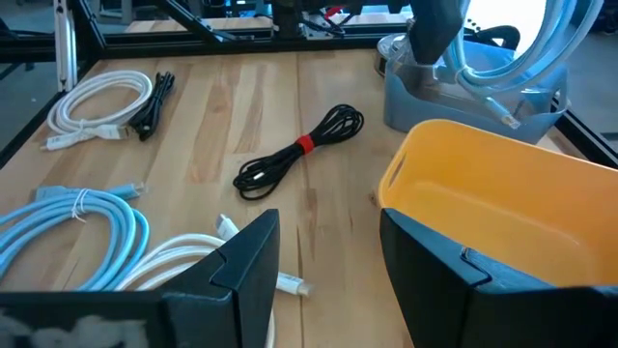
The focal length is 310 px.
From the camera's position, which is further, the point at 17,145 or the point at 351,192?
the point at 17,145

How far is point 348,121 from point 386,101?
5.7 centimetres

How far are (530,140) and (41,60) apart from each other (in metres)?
0.804

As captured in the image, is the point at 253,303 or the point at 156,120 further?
the point at 156,120

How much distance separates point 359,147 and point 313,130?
63 millimetres

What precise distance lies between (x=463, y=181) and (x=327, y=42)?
0.386 meters

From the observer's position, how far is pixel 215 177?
1.210ft

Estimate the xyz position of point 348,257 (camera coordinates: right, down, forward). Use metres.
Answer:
(0.038, 0.080, 0.295)

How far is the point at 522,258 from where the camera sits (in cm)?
28.6

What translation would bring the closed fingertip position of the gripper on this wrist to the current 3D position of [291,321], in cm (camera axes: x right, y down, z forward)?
(-2.4, 10.3, 14.6)

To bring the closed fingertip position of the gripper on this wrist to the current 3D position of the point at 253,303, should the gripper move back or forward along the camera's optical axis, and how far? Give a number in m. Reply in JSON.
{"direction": "back", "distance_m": 0.038}

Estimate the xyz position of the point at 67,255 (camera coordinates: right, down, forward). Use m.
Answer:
(-0.231, 0.080, 0.298)

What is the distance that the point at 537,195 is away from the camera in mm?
298

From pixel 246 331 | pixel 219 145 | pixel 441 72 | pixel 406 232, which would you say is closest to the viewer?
pixel 246 331

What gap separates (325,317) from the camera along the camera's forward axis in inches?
10.09

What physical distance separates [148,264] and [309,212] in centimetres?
15.7

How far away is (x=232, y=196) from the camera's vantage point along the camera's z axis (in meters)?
0.348

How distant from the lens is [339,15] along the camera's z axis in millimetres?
666

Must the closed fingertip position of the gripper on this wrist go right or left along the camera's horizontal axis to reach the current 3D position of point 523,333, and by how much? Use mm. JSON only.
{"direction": "right", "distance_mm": 24}

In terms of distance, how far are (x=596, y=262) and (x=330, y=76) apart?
41.1cm

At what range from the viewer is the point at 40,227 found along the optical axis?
1.006 ft

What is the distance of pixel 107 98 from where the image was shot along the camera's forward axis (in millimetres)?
492

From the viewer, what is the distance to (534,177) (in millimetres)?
290

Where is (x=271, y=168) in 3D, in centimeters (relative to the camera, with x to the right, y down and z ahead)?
(-4.0, -0.4, 35.4)

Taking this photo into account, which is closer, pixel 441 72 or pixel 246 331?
pixel 246 331

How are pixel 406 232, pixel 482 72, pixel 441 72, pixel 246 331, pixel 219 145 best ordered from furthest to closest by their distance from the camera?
pixel 219 145
pixel 441 72
pixel 482 72
pixel 406 232
pixel 246 331

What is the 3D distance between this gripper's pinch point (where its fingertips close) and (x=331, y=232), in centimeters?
20.9
